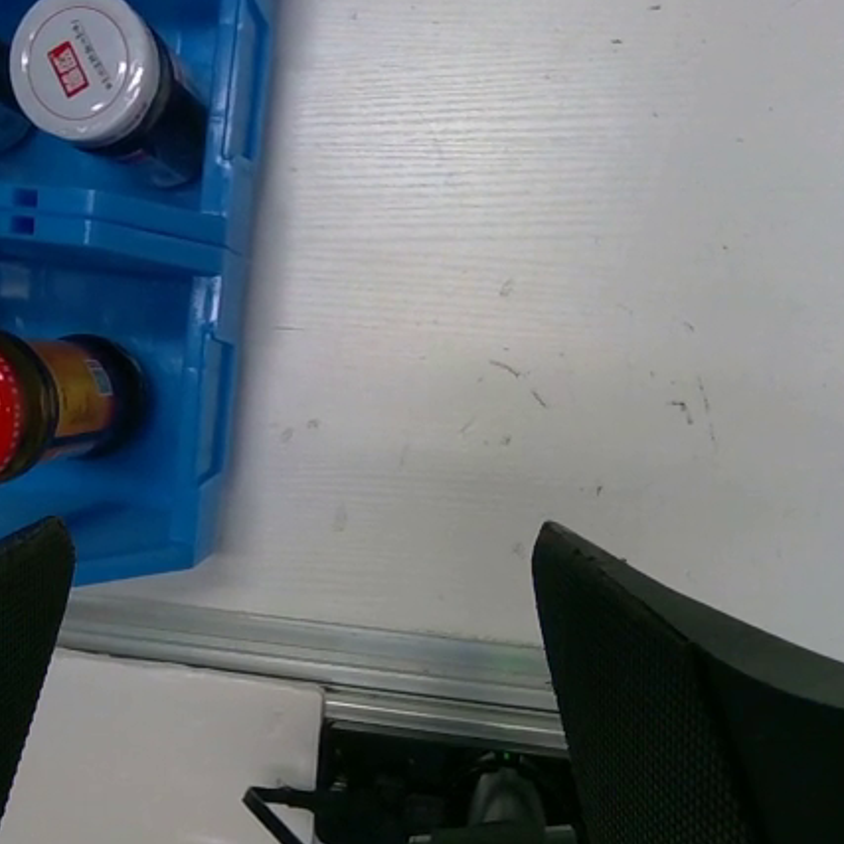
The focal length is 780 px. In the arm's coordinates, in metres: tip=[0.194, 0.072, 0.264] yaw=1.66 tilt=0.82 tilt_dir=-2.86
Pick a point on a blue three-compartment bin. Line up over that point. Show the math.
Blue three-compartment bin: pixel (48, 230)
Going straight down, the gripper lands at: (419, 440)
Offset right in the picture ≈ -0.141 m
Offset up in the picture ≈ 0.089 m
Picture right, in the arm's axes = (cos(yaw), sin(yaw)) = (cos(1.66), sin(1.66)) = (-0.089, 0.996)
Picture up, in the arm's axes = (-sin(yaw), cos(yaw)) = (-0.996, -0.089)
Move = offset right × picture right + offset up × picture up = -0.141 × (-0.089, 0.996) + 0.089 × (-0.996, -0.089) = (-0.076, -0.148) m
Target = tip + move = (0.194, 0.072) + (-0.076, -0.148) = (0.118, -0.076) m
Length of the move = √((-0.076)² + (-0.148)²) = 0.166 m
Lined up before the move (within 0.02 m)? 0.166 ≥ 0.02, so no
